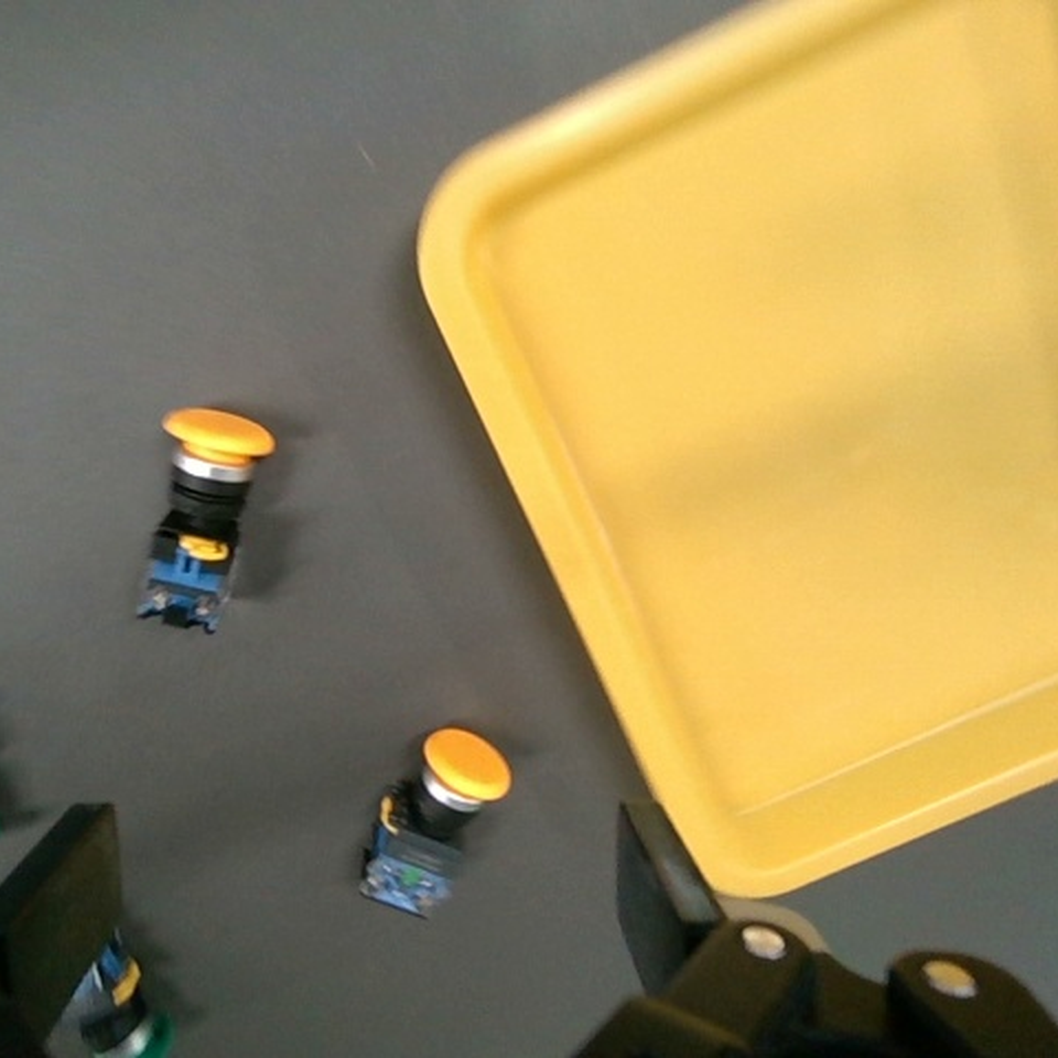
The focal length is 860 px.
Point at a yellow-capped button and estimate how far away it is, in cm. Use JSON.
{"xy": [228, 439], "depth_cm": 30.5}
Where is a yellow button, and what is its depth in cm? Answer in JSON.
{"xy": [461, 759], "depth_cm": 35.7}
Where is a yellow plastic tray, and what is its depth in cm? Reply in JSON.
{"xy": [765, 298], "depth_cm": 32.2}
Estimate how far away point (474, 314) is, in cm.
28.9
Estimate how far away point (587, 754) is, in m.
0.39
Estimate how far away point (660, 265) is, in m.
0.32
